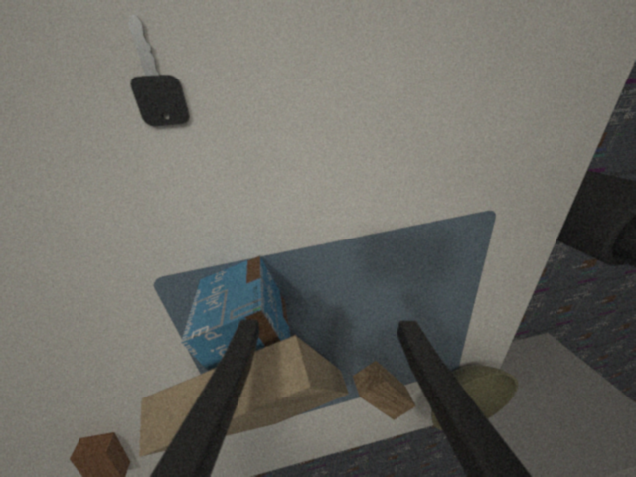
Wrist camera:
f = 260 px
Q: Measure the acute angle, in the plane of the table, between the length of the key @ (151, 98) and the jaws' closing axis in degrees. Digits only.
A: 85
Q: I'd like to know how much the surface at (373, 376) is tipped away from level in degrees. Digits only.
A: 90
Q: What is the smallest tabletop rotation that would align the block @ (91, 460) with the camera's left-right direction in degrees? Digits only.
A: 86
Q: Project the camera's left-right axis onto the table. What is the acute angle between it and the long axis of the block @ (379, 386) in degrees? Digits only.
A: 53
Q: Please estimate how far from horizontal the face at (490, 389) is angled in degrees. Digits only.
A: 46
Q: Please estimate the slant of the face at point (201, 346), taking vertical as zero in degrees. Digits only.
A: 90
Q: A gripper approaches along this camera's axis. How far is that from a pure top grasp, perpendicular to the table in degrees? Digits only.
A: 30
